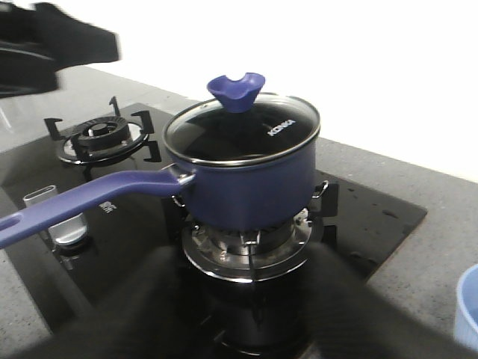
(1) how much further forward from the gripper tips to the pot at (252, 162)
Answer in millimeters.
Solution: ~213 millimeters.
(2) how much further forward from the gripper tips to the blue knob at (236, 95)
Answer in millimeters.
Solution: ~282 millimeters.
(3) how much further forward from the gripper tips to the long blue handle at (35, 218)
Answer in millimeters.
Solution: ~141 millimeters.
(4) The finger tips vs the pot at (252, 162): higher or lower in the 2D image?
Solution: Lower.
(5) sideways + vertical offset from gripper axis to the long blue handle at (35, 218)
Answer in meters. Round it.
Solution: 0.15 meters to the left and 0.05 meters down.
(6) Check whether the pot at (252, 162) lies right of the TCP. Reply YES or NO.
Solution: YES.
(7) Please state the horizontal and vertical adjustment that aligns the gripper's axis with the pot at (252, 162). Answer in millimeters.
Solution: 12 millimeters to the right and 37 millimeters down.
